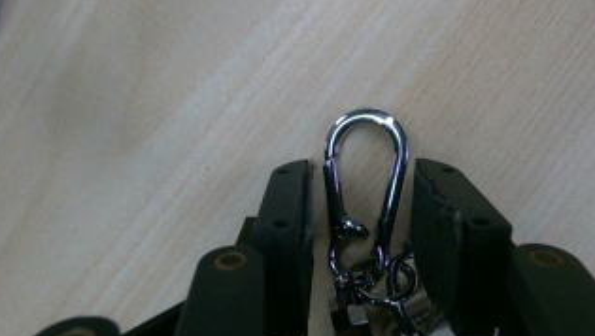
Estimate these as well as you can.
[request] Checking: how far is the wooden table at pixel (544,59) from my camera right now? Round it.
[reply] 11 centimetres.
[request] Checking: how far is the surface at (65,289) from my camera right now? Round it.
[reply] 12 centimetres.
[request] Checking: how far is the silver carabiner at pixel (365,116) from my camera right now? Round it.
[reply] 11 centimetres.
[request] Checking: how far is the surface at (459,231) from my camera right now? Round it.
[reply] 7 centimetres.
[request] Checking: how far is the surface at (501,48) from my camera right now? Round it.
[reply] 11 centimetres.
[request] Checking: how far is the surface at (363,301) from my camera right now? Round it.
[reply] 11 centimetres.
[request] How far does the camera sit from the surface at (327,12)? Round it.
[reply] 11 centimetres.
